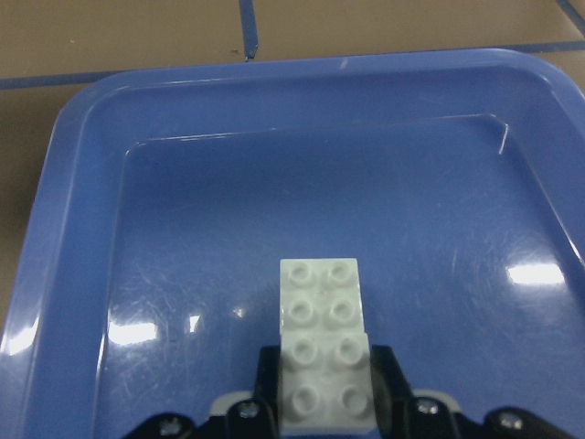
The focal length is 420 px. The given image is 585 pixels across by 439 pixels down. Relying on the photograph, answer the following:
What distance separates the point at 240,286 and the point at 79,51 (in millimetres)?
208

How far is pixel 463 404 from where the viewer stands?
163 mm

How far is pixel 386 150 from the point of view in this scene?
0.771 ft

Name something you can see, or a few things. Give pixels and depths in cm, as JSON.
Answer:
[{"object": "blue tray", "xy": [82, 183], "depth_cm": 19.3}]

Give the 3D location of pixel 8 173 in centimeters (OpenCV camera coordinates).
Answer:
(-15.5, -2.3, 22.5)

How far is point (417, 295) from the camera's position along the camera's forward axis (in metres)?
0.19

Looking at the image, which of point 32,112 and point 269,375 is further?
point 32,112

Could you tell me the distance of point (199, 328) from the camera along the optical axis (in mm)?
179

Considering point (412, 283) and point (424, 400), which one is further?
point (412, 283)

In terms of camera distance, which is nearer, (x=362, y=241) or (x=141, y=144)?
(x=362, y=241)

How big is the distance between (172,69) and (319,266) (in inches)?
5.20

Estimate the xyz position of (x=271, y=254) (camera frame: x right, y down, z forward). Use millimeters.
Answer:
(-12, 18, 199)

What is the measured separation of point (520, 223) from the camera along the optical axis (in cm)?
21.0

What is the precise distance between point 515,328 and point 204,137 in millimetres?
181

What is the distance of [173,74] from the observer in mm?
219

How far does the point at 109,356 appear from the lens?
172mm

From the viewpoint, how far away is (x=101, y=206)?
8.03 inches

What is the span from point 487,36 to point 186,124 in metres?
0.22
